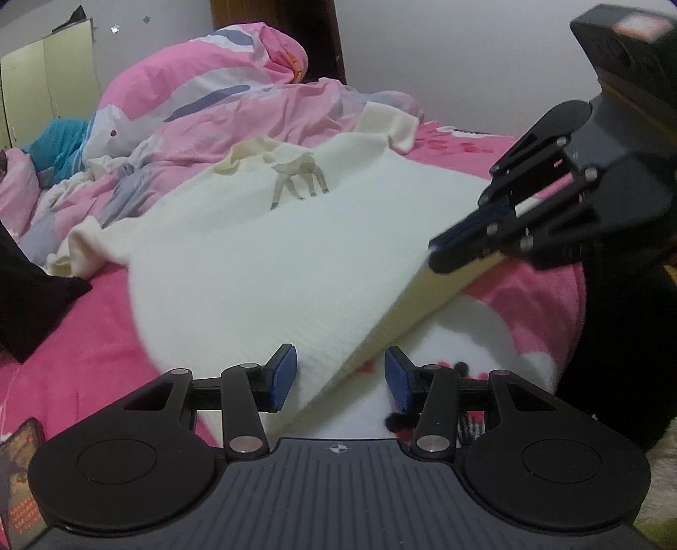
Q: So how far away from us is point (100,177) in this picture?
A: approx. 61.9 centimeters
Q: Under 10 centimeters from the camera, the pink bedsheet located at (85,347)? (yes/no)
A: no
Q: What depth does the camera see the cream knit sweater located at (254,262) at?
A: approx. 28.9 centimeters
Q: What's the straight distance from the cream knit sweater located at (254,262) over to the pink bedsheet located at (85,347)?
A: approx. 19.1 centimeters
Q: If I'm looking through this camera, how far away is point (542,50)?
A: approx. 93.3 centimeters
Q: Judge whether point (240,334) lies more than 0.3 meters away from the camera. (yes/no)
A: no
